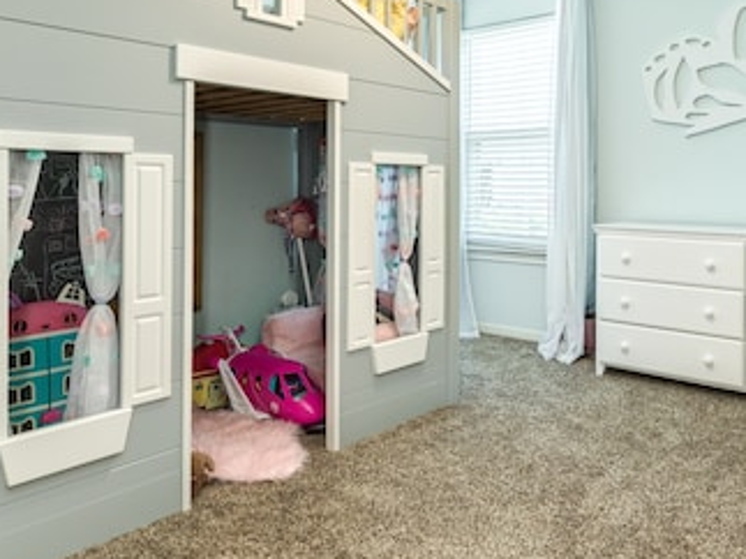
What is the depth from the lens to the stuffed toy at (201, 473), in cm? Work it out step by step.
Edge pixels: (197, 450), (198, 495)
Real span parallel to the image plane: about 15.2 cm
Span in the image = sqrt((198 - 197)^2 + (495 - 450)^2) = 45 px
Focal length: about 690 px
Depth = focal length * real span / span in the image = 690 * 15.2 / 45 = 233.1 cm
